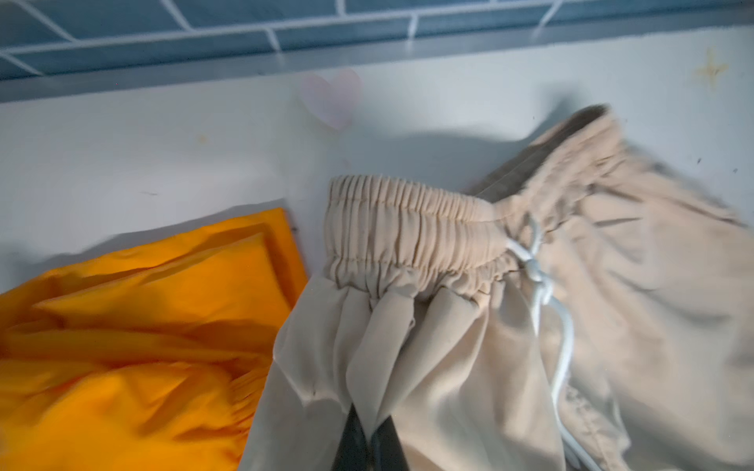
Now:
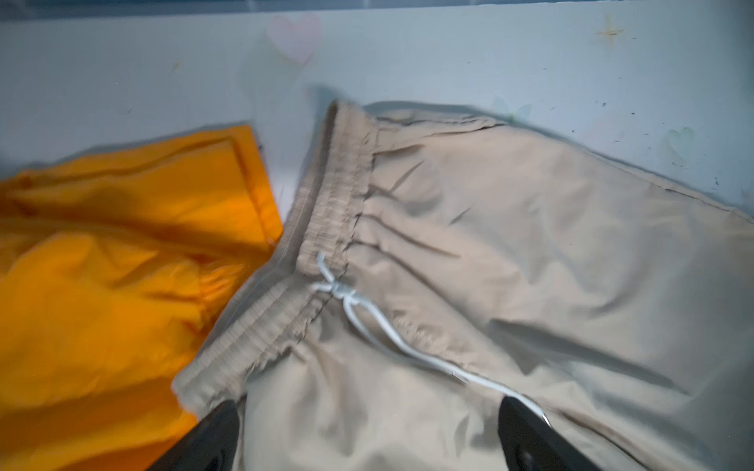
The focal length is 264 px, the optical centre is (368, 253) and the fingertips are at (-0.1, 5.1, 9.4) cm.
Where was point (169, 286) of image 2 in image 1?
[201, 419]
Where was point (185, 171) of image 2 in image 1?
[216, 270]
